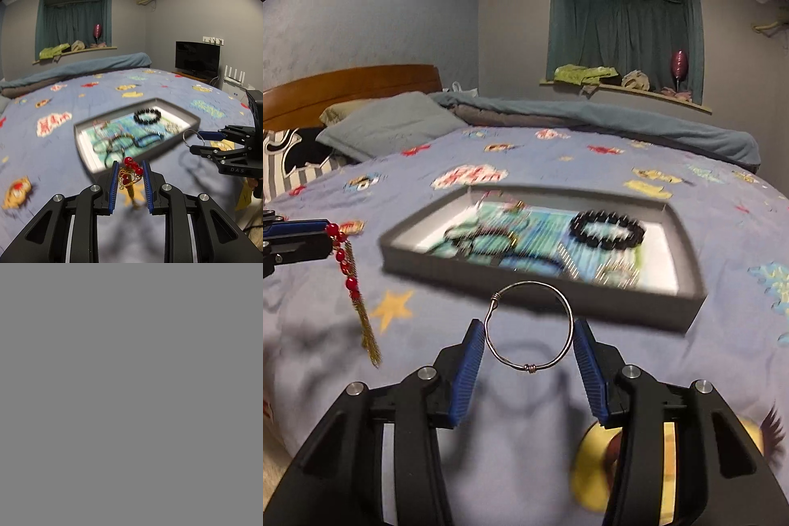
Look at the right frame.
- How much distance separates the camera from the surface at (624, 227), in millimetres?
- 290 millimetres
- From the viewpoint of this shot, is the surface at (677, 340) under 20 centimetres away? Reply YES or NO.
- YES
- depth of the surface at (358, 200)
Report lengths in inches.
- 17.1 inches
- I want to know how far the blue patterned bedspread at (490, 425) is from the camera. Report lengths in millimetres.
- 123 millimetres
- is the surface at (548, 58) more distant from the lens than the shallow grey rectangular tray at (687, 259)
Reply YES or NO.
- YES
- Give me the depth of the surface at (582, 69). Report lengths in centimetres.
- 174.6 centimetres
